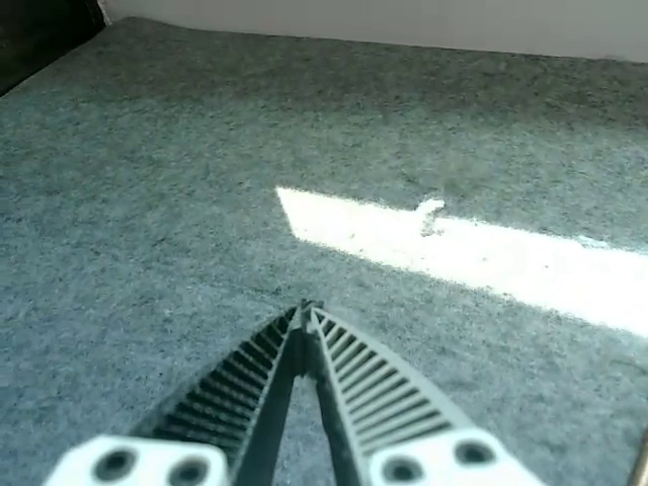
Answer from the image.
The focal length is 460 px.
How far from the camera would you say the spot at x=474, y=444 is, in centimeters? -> It's 7.5 cm away.
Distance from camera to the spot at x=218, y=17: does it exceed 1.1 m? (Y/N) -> N
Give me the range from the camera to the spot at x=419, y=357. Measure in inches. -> 8.4 in from the camera.
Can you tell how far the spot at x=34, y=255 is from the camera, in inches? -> Estimated at 11.1 in.
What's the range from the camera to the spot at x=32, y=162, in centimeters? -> Estimated at 34.8 cm.
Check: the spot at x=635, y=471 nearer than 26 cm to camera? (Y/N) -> Y
